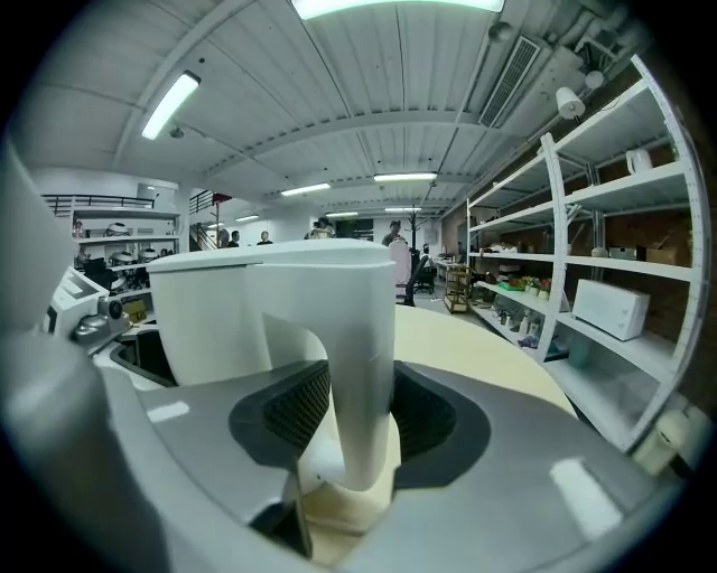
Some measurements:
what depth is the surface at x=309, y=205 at 464.9 cm
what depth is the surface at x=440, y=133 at 202.8 cm
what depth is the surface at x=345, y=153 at 280.9 cm
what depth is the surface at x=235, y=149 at 210.6 cm
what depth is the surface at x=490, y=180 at 267.3 cm
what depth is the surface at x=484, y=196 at 201.8 cm
